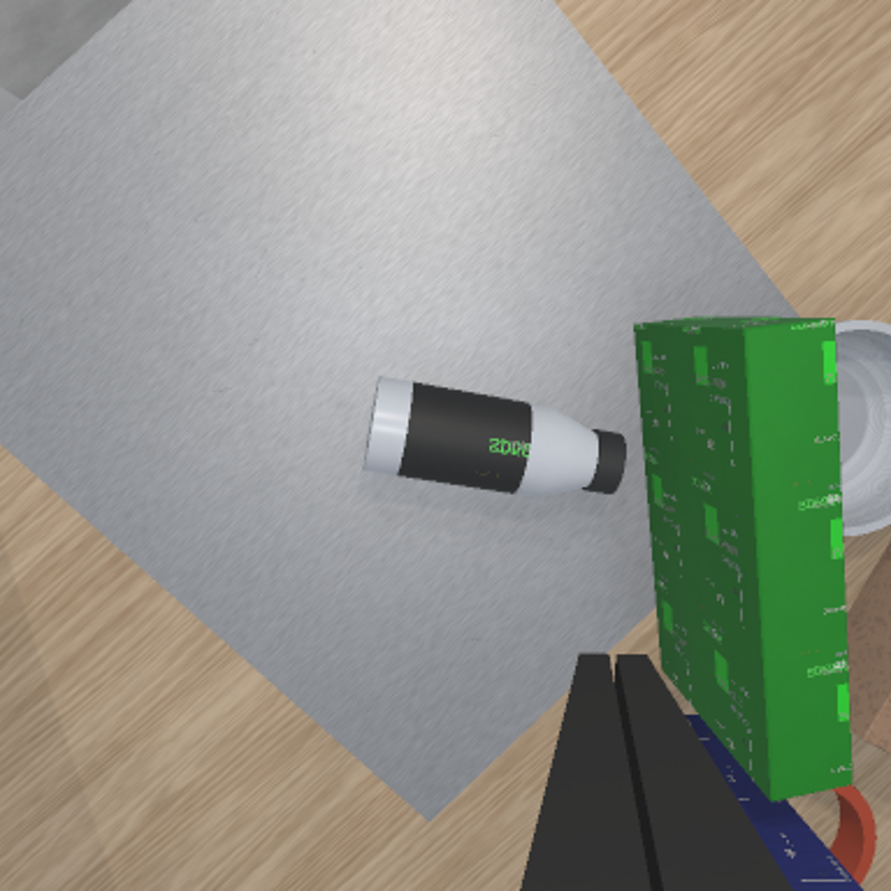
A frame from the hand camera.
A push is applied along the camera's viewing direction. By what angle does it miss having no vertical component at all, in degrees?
approx. 80 deg

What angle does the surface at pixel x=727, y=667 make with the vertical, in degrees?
approx. 0 deg

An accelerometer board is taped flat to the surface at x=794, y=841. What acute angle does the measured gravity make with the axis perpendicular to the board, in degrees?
approx. 90 deg

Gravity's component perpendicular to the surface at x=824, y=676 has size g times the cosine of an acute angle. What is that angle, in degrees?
approx. 0 deg

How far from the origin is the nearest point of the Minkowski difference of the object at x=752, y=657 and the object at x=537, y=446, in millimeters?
approx. 17 mm

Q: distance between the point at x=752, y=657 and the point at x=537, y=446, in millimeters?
approx. 126 mm

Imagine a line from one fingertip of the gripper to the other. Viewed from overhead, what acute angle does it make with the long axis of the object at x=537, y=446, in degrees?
approx. 11 deg

